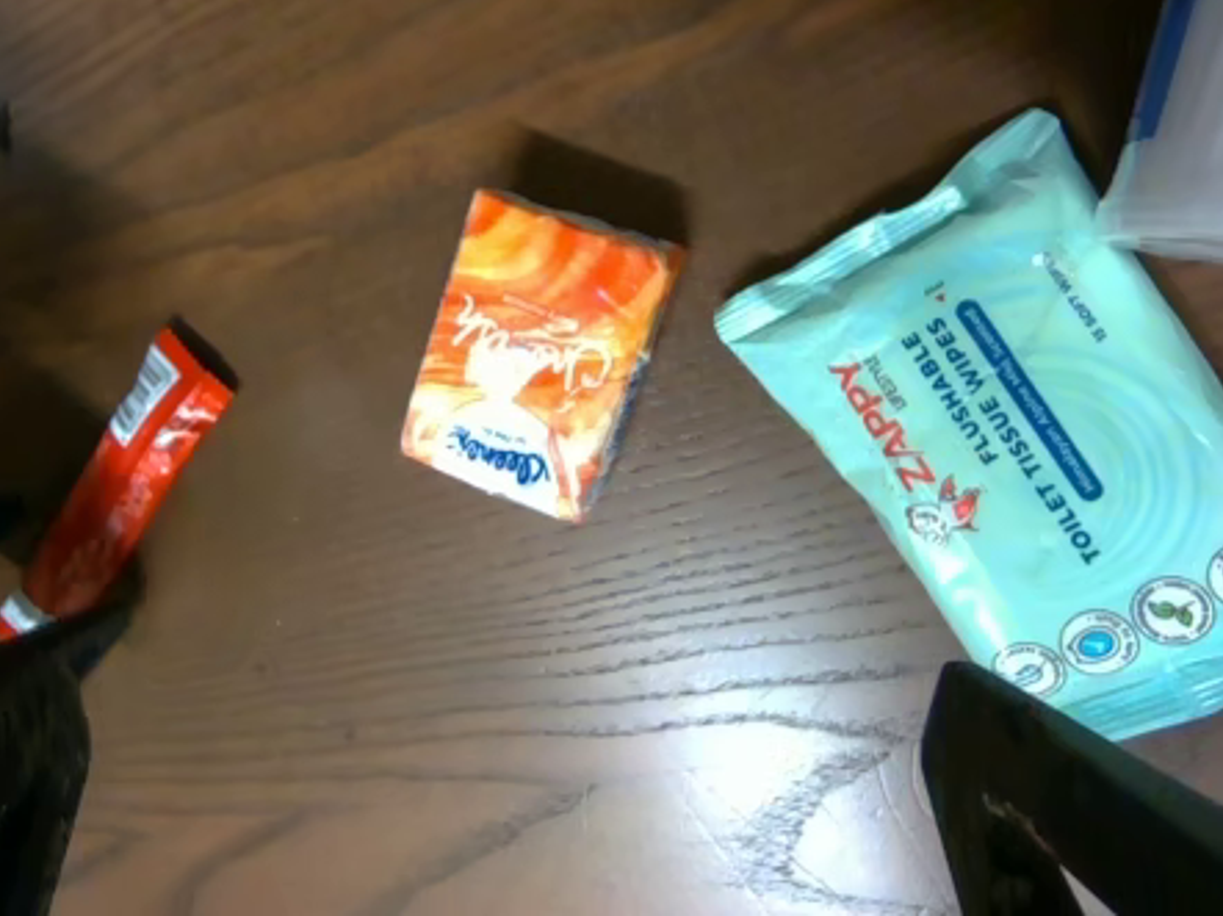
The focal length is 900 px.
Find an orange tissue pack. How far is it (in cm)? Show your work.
Position in the image: (538, 358)
Opposite edges: (495, 494), (581, 216)
Apparent size = √((581 - 495)² + (494 - 216)²) = 291 px
Actual size ≈ 7.3 cm
Depth = focal length · actual size / apparent size = 900 · 7.3 / 291 = 22.6 cm
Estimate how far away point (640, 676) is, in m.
0.258
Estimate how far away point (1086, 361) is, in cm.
18.7
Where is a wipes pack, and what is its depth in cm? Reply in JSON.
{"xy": [1058, 477], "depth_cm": 19.0}
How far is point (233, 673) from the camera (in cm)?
31.5
